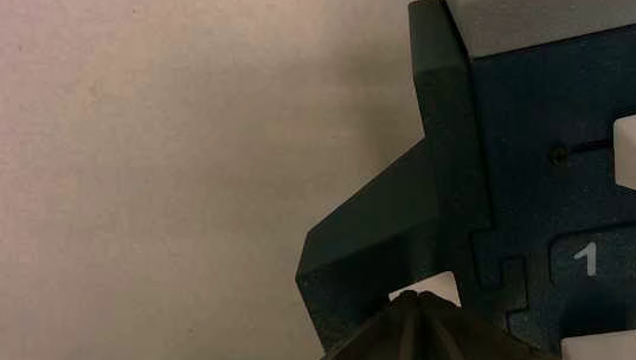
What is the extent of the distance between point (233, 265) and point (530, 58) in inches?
6.93

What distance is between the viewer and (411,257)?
0.366ft

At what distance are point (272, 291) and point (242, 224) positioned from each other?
0.04 meters

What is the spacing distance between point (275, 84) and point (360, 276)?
3.81 inches

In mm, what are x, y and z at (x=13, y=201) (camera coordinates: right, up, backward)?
(-127, -10, -234)

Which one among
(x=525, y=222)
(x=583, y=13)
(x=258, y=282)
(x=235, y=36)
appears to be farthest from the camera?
(x=258, y=282)

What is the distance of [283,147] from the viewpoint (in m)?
0.20

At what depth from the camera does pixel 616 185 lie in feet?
0.30

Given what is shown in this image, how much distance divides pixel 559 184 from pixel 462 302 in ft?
0.12

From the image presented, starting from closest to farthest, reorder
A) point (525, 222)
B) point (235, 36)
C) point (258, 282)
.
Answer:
point (525, 222), point (235, 36), point (258, 282)

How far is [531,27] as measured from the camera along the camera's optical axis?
0.08 metres

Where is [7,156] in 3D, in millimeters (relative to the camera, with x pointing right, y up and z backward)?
(-123, 9, -224)

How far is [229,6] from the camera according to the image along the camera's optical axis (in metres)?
0.18

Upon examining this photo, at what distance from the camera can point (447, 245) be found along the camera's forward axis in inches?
4.12

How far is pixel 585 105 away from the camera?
0.278 feet

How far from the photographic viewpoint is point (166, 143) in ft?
0.69

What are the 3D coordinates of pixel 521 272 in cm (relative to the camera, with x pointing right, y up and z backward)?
(4.4, -2.0, -10.5)

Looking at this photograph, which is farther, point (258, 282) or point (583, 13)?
point (258, 282)

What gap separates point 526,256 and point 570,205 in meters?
0.01

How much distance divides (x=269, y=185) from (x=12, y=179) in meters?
0.11

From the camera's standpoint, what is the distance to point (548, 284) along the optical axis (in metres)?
0.11

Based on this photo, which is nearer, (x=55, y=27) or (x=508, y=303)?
(x=508, y=303)

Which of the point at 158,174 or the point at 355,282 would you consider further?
the point at 158,174
